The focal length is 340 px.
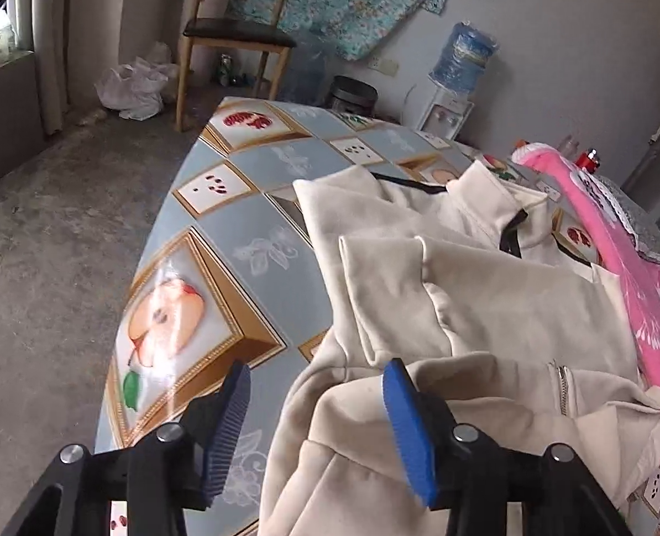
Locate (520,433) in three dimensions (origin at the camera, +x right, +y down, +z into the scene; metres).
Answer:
(0.137, 0.114, 0.191)

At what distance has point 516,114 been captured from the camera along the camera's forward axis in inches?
71.95

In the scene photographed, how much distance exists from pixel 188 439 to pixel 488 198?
1.307ft

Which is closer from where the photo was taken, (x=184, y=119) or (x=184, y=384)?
(x=184, y=384)

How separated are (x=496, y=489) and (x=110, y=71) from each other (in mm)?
1546

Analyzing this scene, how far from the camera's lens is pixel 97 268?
2.254ft

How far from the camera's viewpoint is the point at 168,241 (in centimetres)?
25.9

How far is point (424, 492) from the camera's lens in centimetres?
6.4

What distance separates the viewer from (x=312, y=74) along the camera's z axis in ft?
4.925

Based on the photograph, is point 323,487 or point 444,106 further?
point 444,106

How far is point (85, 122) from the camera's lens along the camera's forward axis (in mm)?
1015

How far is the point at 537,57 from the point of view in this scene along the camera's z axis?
1.507 m

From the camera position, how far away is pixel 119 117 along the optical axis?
109.8 cm

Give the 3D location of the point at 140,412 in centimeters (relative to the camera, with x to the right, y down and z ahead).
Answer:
(-11.4, 8.7, 16.9)

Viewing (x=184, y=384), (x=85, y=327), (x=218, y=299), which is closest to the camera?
(x=184, y=384)

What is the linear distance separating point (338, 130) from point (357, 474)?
42.3cm

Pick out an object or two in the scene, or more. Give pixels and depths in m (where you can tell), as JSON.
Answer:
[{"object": "beige jacket", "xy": [506, 301], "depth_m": 0.302}, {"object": "water dispenser", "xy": [462, 58]}, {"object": "wooden chair", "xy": [235, 31], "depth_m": 0.952}, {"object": "table", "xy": [180, 313], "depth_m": 0.212}]

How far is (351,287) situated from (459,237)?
16.2 cm
